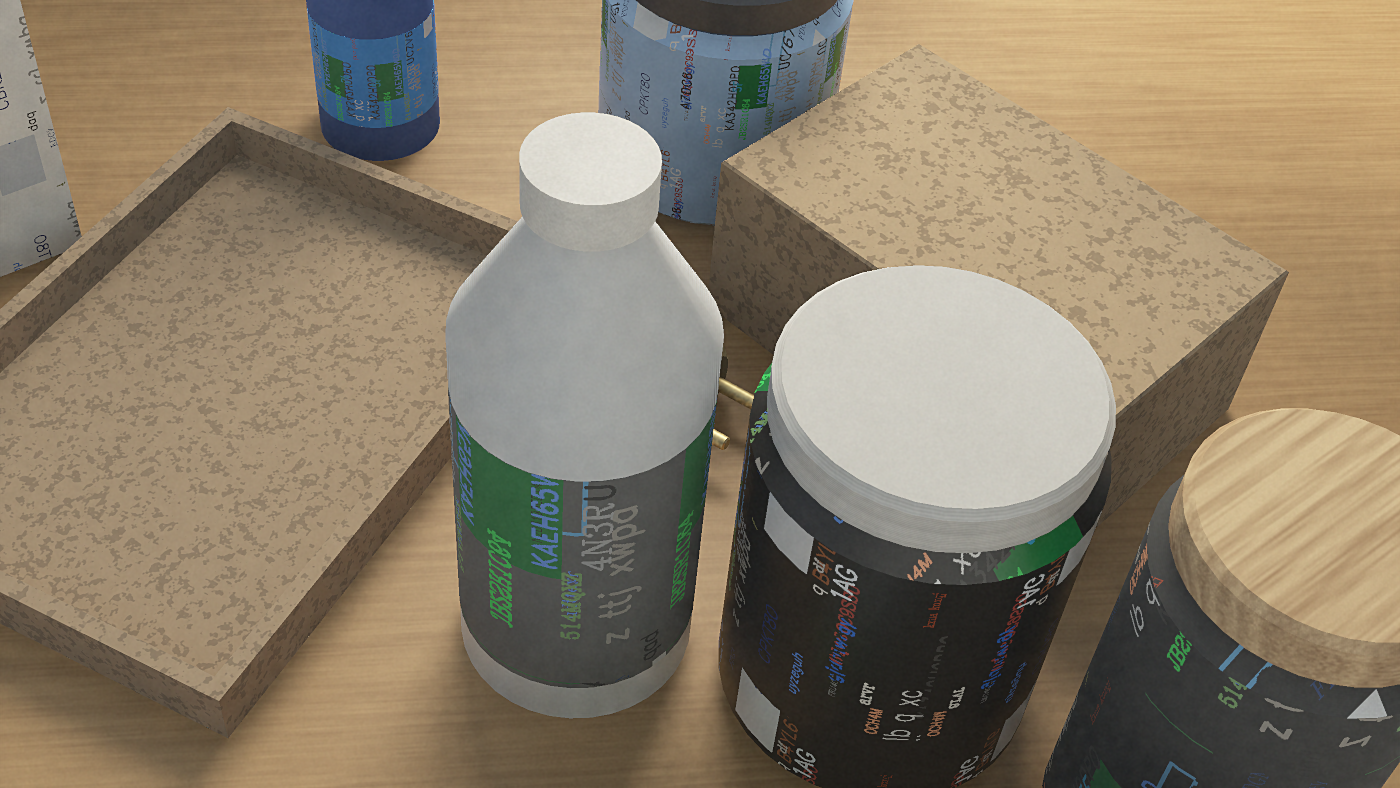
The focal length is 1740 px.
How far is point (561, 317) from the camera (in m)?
0.374
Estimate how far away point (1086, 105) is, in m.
0.666
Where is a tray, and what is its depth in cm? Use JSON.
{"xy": [225, 410], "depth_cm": 52.9}
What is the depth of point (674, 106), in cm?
56.4
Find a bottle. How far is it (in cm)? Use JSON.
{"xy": [581, 429], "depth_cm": 38.2}
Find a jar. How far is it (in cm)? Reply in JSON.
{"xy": [910, 525], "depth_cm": 37.4}
